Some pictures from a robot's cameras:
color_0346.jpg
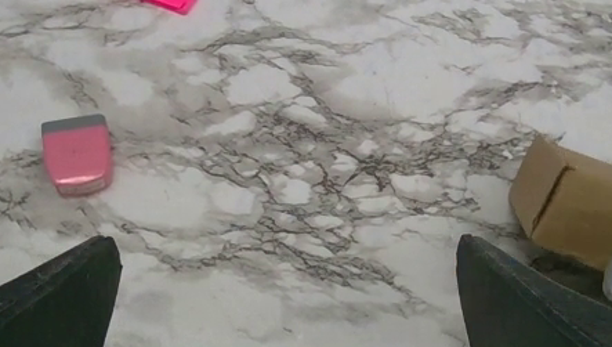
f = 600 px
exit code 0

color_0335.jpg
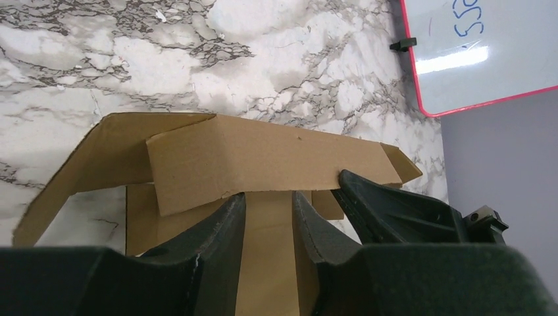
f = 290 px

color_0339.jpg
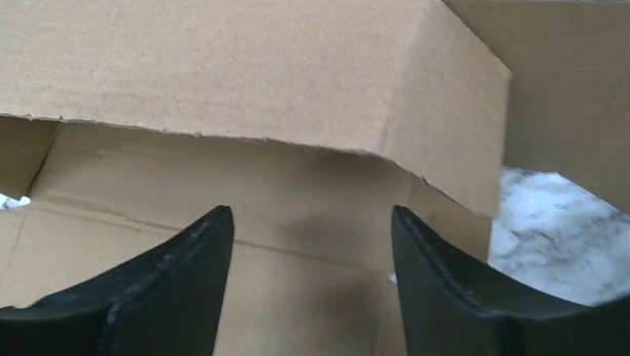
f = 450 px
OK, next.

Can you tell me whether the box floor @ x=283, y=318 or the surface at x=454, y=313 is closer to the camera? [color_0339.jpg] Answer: The nearer one is the surface at x=454, y=313.
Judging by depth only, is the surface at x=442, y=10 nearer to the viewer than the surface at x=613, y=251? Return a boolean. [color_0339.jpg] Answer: true
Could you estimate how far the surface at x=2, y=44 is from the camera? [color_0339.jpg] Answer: About 0.117 m.
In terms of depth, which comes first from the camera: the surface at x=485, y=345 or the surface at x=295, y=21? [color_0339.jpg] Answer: Should be the surface at x=485, y=345.
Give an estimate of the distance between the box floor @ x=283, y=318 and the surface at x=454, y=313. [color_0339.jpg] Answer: They're about 0.123 m apart.
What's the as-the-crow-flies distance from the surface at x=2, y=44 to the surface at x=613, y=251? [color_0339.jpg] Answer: Close to 0.211 m.
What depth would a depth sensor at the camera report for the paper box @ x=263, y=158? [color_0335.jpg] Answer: The depth is 0.165 m.
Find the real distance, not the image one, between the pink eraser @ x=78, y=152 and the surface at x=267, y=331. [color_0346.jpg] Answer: Just about 0.175 m.
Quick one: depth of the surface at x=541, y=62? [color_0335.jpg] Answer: Its depth is about 0.476 m.
